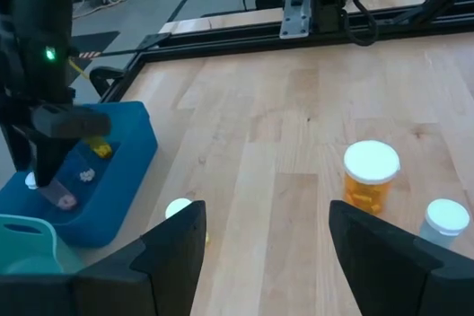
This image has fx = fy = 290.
Q: Is the blue bin seen at 88,224 farther from the right or left edge of the photo?
A: right
Q: Is the bottle seen at 447,220 farther from the right or left edge of the photo?
A: left
Q: Which side of the bottle seen at 447,220 do I nudge, right or left, so it ends up closer to the middle of the image?
A: right
